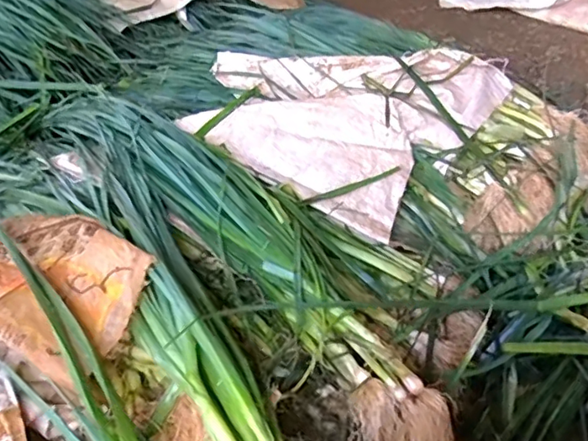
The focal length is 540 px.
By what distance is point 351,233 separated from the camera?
781 mm

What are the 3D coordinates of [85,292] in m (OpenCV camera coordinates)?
(-0.239, 0.082, 0.624)

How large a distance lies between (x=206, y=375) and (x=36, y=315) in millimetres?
226

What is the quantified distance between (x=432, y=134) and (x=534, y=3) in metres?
1.190

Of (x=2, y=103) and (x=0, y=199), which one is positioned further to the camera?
(x=2, y=103)

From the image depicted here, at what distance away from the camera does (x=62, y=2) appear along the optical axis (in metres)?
1.151

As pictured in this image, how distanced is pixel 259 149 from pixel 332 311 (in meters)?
0.311

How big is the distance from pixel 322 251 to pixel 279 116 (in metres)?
0.263

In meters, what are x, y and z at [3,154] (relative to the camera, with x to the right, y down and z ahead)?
(-0.506, -0.115, 0.949)

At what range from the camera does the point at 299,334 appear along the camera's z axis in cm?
65.0

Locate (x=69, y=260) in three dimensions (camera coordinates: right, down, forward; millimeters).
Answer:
(-269, 48, 652)

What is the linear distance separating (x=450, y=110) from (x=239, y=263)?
1.461 feet

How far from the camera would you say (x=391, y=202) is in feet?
2.629

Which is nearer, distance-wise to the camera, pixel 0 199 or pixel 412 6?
pixel 0 199

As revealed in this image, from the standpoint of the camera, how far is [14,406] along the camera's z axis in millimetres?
551

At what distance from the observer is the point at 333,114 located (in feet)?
2.897

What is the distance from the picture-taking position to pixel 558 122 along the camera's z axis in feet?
2.960

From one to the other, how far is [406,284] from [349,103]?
0.322 meters

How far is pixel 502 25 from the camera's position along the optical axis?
1.742 meters

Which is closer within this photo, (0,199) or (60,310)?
(60,310)

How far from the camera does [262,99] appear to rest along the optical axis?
3.047 ft

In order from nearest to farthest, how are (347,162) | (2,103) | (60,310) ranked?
(60,310) → (347,162) → (2,103)

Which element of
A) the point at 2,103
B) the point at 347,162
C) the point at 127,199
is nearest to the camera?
the point at 127,199
